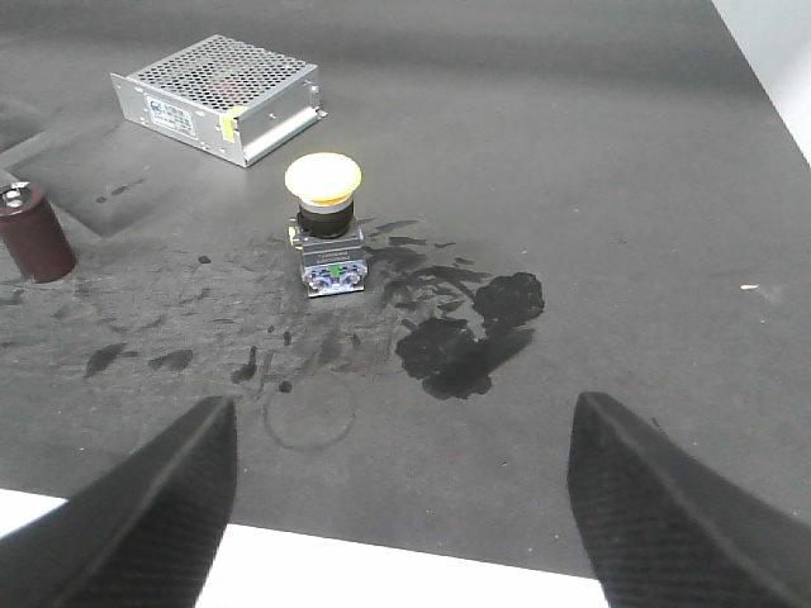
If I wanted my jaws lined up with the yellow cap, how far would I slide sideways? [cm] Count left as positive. +3.9
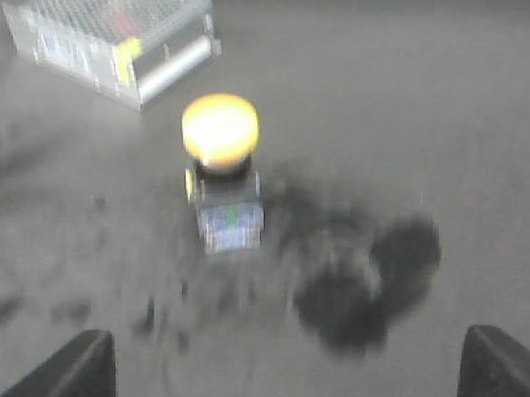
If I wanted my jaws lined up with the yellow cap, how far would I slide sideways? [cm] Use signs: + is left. +3.1
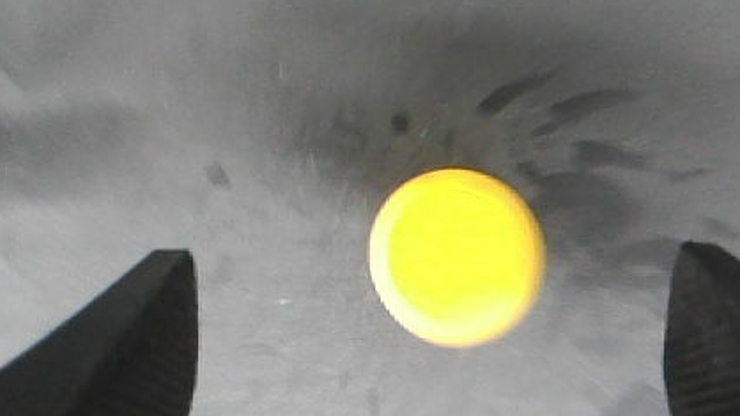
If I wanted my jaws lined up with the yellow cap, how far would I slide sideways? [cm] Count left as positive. -0.6
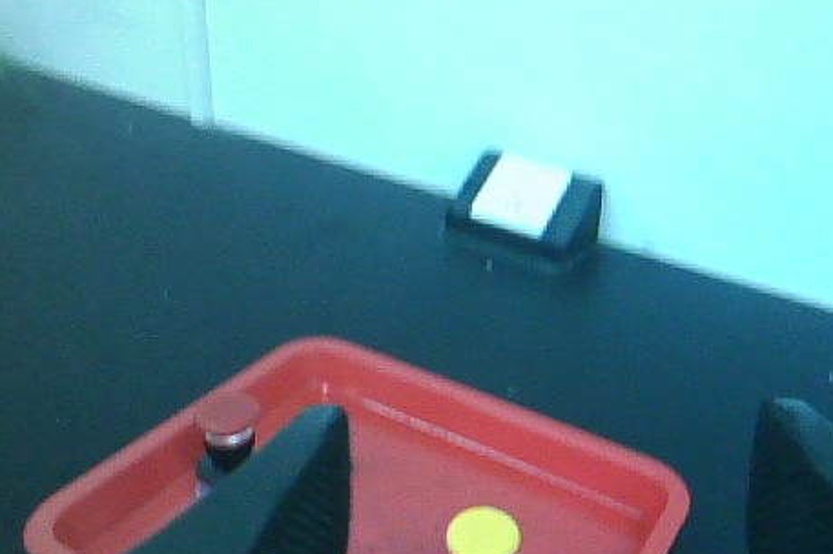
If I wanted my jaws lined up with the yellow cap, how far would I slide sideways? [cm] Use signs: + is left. +3.3
